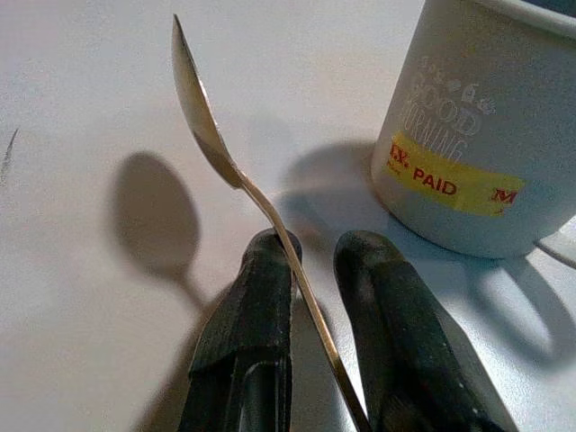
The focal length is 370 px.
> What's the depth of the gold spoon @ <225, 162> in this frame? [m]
0.112 m.
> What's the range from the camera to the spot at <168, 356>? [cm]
10.2 cm.
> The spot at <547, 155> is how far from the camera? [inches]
3.7 in.
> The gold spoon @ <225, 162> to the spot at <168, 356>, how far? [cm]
5.8 cm.
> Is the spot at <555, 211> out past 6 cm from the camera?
Yes.
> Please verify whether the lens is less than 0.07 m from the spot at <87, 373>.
No.
